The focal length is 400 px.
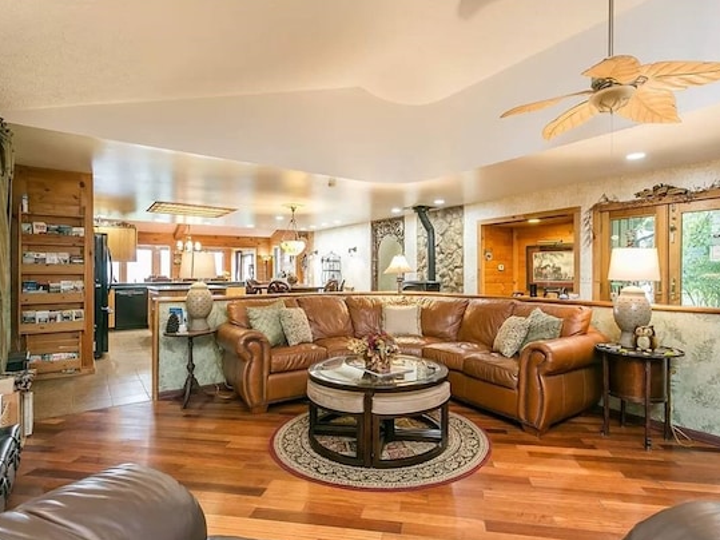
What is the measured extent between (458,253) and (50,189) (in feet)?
18.9

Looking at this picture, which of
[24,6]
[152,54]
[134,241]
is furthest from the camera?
[134,241]

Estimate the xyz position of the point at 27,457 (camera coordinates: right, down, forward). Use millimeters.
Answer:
(-2167, 1228, 2662)

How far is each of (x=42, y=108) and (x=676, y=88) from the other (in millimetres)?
4337

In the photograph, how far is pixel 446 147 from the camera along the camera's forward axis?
4542mm

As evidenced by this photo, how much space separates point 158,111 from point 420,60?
2332 mm

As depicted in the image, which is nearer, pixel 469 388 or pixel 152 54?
pixel 152 54

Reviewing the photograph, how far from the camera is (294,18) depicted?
1.57 metres

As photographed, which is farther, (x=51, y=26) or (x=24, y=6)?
(x=51, y=26)

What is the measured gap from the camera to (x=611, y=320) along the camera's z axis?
3.42 meters

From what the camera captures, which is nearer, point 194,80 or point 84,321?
point 194,80

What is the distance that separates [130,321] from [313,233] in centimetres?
487

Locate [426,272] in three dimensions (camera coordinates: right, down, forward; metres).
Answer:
(1.25, 0.04, 7.29)

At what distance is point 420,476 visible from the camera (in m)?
2.34

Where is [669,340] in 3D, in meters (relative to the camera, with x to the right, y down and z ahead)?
(2.46, 0.56, 3.03)

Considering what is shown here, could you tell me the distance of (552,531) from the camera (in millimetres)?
1808

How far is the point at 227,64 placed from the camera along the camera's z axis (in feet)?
9.79

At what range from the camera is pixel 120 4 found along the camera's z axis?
1.28 m

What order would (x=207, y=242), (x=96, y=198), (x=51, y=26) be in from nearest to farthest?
(x=51, y=26) < (x=96, y=198) < (x=207, y=242)

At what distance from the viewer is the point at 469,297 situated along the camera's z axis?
4.63 metres

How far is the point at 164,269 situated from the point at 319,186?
9.20m

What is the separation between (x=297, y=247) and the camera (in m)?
7.58

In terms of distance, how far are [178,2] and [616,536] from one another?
2.66m
